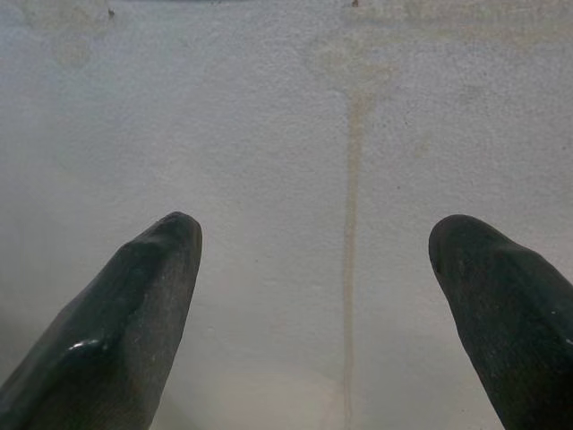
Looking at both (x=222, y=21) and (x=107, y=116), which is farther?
(x=107, y=116)

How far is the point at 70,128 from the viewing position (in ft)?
0.980

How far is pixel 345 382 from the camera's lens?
0.348m

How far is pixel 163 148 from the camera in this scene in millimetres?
277

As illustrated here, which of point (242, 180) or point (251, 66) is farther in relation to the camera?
point (242, 180)

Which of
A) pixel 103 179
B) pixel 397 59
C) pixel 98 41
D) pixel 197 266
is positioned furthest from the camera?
pixel 103 179

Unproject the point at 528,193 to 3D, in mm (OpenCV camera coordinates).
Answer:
(139, -10, 206)

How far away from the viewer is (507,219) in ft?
0.713

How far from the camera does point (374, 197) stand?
0.239 meters

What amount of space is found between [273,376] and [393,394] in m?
0.124

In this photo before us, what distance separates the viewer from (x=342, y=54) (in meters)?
0.202

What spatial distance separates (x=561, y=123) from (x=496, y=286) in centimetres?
16.1

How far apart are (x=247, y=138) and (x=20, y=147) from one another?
23.5 centimetres

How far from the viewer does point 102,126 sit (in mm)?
286

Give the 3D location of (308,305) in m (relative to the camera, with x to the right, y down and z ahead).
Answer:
(0.019, 0.082, 0.312)

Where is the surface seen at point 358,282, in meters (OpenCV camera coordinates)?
(0.056, 0.056, 0.280)

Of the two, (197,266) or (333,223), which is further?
(333,223)

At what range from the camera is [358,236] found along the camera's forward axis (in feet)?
0.847

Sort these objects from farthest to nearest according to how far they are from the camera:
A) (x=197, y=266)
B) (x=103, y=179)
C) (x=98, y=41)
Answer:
1. (x=103, y=179)
2. (x=98, y=41)
3. (x=197, y=266)

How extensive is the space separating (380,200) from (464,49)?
0.098 m

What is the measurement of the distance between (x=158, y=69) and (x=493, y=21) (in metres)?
0.200

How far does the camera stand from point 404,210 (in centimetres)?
23.6

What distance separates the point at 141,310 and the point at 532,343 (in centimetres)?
6.7
